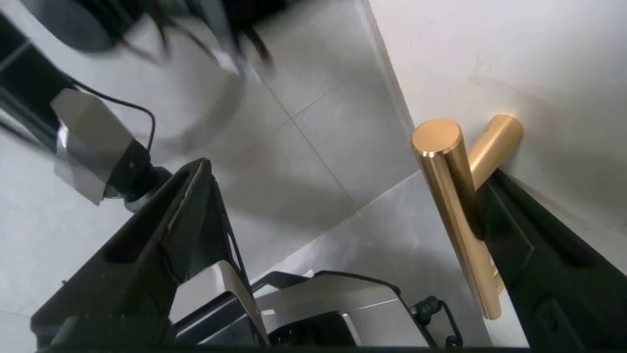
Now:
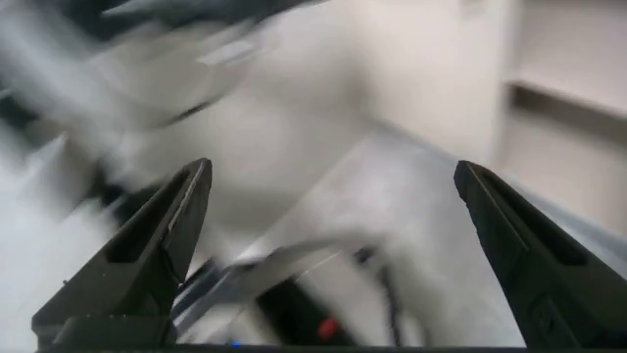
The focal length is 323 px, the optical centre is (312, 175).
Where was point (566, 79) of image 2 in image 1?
out of view
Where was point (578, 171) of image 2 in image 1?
out of view
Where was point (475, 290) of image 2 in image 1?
out of view
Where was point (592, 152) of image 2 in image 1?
out of view
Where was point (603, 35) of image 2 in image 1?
out of view
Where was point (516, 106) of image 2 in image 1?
out of view
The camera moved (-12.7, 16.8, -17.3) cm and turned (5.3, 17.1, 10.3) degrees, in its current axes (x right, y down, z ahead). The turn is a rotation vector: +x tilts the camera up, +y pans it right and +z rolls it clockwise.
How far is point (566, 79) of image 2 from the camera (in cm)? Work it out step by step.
In image 1: out of view, so can't triangulate
Depth ≈ 47.1 cm
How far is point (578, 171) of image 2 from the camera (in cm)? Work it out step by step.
In image 1: out of view, so can't triangulate
Depth ≈ 65.1 cm
